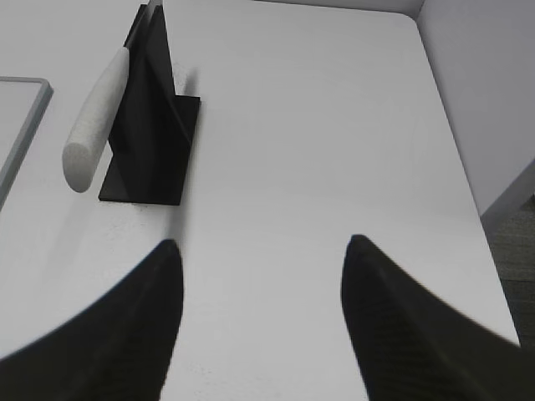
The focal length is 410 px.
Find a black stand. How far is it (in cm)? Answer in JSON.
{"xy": [153, 131], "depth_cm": 39.9}
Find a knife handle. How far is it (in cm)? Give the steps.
Position in the image: (89, 133)
Edges: (81, 112), (112, 123)
Size in the image = √((112 − 81)² + (123 − 112)²) = 33 px
Real size ≈ 2.1 cm
Depth = focal length × real size / size in the image = 410 × 2.1 / 33 = 26.1 cm
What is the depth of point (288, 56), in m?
0.566
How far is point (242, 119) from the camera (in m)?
0.489
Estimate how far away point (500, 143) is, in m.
0.414
